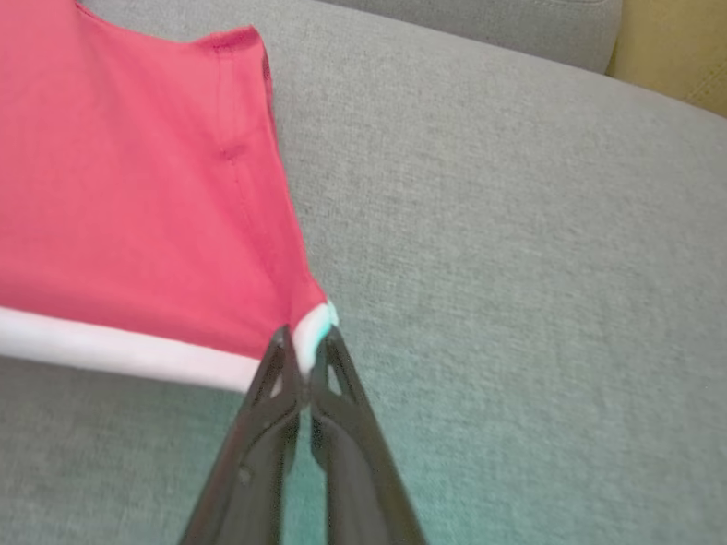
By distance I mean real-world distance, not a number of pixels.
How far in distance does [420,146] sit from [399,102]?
2.9 cm

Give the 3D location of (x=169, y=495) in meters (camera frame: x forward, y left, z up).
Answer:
(0.112, 0.052, -0.060)

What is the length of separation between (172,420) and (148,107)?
0.115 meters

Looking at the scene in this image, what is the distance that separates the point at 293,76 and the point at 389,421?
0.159 m

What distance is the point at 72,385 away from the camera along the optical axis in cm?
11.7

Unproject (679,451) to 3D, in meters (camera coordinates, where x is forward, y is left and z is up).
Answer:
(0.169, -0.110, -0.063)

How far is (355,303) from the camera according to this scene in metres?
0.157

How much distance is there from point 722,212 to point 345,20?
0.218 meters

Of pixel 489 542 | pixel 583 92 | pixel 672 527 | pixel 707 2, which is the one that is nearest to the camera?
pixel 489 542

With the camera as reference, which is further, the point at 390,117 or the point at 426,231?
the point at 390,117

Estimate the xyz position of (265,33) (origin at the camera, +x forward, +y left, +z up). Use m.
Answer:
(0.224, 0.048, 0.116)

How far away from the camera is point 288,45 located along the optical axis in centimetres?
22.4

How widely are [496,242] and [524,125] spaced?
0.082 m

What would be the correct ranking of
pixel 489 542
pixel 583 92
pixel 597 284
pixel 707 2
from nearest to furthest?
pixel 489 542, pixel 597 284, pixel 583 92, pixel 707 2

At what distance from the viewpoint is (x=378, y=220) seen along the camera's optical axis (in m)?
0.178

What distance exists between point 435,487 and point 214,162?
12.8 cm

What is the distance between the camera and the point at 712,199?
0.845 ft

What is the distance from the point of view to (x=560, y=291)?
18.8 centimetres

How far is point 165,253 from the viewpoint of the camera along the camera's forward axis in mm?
134

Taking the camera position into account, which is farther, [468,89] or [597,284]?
[468,89]

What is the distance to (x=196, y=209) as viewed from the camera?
0.477 feet

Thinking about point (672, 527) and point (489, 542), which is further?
point (672, 527)

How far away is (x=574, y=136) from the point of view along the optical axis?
9.80 inches
